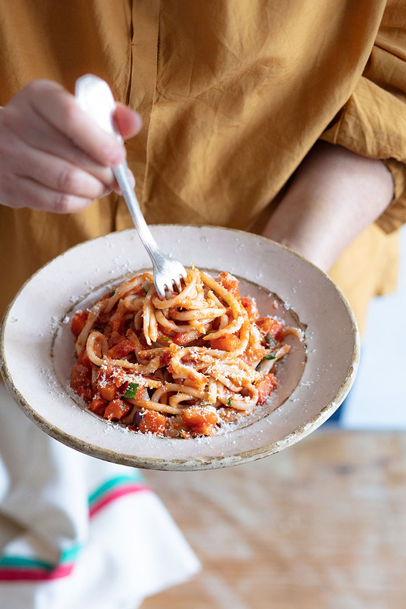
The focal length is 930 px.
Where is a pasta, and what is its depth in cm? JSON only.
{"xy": [176, 355], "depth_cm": 73.1}
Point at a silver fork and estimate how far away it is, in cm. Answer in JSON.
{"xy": [104, 116], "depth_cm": 64.2}
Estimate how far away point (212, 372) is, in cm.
73.2
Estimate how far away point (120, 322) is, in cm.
77.3
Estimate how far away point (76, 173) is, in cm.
64.7
